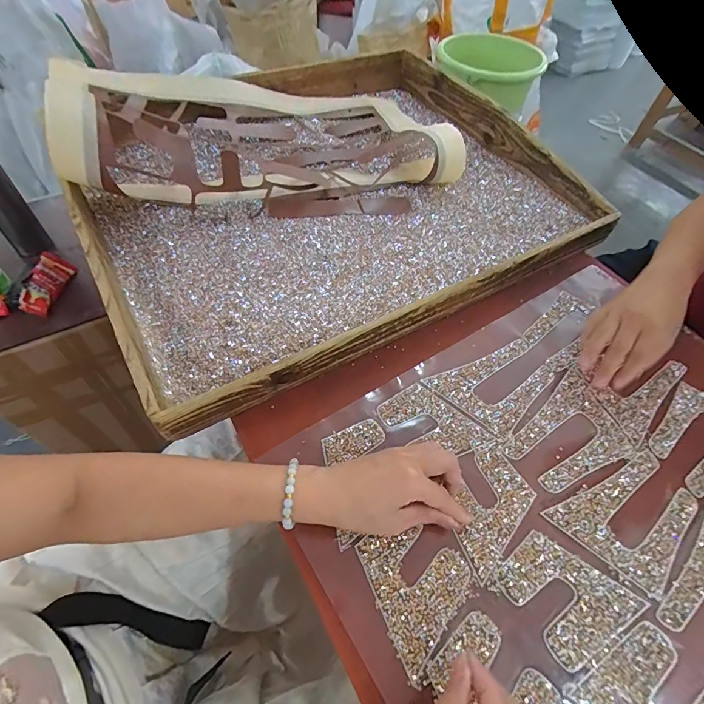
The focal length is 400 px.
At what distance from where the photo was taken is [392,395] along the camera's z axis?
46.6 centimetres

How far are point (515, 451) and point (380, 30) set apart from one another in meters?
1.68

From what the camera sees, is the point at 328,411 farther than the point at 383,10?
No

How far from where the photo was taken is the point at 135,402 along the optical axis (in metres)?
0.88

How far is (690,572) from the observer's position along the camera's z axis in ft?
1.21

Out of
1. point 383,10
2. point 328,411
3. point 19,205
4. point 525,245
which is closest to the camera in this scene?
point 328,411

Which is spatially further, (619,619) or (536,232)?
(536,232)

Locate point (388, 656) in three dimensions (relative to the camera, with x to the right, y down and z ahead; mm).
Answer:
(30, 250, 325)

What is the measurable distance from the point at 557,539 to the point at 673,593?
0.10 m

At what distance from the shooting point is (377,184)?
0.66 metres

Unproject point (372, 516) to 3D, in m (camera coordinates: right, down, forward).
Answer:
(0.018, 0.143, 0.344)

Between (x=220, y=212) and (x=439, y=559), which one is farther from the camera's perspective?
(x=220, y=212)

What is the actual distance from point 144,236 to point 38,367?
364 mm

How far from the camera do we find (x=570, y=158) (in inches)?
89.25

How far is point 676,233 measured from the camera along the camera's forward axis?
511 millimetres

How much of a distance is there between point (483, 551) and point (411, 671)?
0.12 metres

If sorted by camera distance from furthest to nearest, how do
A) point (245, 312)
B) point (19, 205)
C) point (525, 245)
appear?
point (19, 205) > point (525, 245) > point (245, 312)

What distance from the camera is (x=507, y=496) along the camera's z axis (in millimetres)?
404

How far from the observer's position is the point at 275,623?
57.5 cm

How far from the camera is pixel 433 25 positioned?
1.53 m

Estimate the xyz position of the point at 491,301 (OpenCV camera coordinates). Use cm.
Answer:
(19.6, -7.1, 55.6)

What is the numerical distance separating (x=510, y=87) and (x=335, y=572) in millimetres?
1231

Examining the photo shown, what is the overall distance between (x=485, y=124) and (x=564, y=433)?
59.0cm
